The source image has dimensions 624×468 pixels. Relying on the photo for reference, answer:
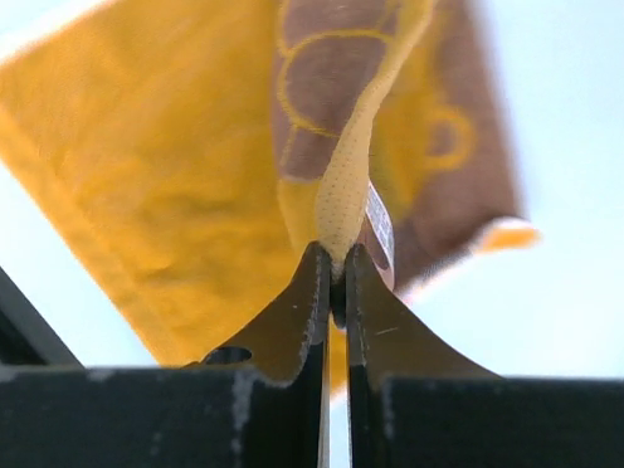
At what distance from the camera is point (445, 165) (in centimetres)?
30.7

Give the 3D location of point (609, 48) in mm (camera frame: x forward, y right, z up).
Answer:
(339, 217, 135)

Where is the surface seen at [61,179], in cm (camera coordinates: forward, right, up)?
(25.3, -12.8, 2.8)

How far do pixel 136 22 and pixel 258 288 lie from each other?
0.509 feet

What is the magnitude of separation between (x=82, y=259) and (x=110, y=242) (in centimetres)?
1.6

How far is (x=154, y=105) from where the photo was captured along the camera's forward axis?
10.40 inches

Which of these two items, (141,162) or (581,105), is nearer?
(141,162)

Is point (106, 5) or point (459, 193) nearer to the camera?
point (106, 5)

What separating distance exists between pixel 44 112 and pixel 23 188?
3.9 centimetres

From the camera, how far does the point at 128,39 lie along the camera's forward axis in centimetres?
25.7

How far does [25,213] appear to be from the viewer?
9.83 inches

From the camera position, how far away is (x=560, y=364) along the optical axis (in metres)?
0.335

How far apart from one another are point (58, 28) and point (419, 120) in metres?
0.204

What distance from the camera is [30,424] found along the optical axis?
0.039 m

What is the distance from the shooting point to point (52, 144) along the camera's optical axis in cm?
25.1

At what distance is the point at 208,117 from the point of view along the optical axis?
0.893ft

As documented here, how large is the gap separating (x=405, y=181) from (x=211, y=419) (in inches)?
10.79

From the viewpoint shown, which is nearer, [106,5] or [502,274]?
[106,5]

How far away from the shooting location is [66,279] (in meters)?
0.255

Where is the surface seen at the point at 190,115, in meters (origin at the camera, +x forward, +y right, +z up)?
(0.270, -0.066, 0.066)

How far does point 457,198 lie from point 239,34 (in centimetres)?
16.4
